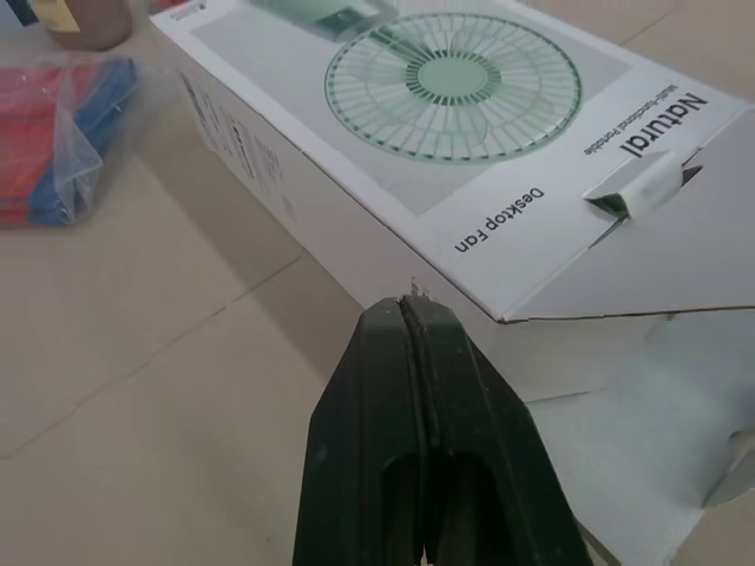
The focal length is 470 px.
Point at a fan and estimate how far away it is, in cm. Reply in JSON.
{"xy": [433, 87], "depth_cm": 19.7}
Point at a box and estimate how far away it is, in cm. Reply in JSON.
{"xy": [478, 156], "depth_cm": 17.2}
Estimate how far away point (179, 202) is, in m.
0.284
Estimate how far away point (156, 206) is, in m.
0.284
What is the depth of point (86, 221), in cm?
28.0
